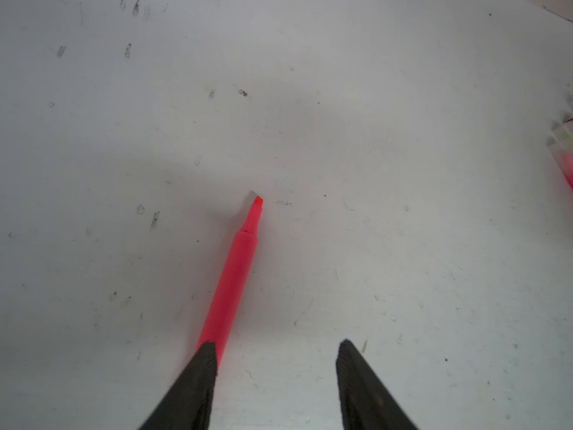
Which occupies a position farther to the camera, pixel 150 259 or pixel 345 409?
pixel 150 259

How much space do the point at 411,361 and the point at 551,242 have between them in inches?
7.53

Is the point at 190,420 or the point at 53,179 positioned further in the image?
the point at 53,179

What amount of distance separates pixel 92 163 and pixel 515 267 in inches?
13.34

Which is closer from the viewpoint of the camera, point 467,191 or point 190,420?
point 190,420

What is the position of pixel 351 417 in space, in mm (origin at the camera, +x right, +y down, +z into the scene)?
(21, 60, 81)

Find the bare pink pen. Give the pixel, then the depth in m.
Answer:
(229, 286), 0.144 m

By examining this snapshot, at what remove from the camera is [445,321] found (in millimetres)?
194

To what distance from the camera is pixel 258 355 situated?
5.94 inches

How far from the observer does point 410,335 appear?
0.18m

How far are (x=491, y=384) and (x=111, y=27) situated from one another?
0.37 metres

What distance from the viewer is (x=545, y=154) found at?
27.6cm

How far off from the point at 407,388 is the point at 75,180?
24.9cm

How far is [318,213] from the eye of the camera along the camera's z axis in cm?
18.3

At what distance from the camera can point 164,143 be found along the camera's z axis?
16.2 cm

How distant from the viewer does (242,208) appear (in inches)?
6.60

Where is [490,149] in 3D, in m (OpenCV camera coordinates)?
(0.201, -0.061, 0.253)

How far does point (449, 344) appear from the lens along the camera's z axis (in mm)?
191
